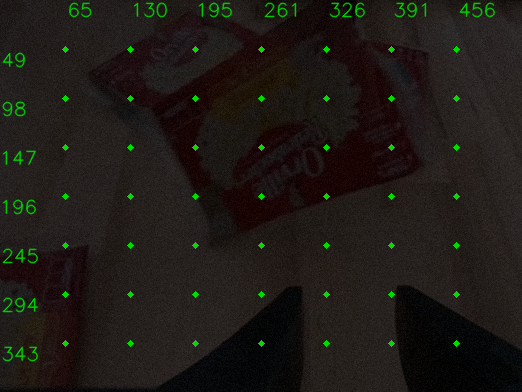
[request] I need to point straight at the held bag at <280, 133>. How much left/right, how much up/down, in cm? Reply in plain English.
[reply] Translate 3.2 cm to the left and 2.4 cm up.
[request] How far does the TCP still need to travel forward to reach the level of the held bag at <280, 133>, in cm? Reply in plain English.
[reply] Approximately 15.6 cm.
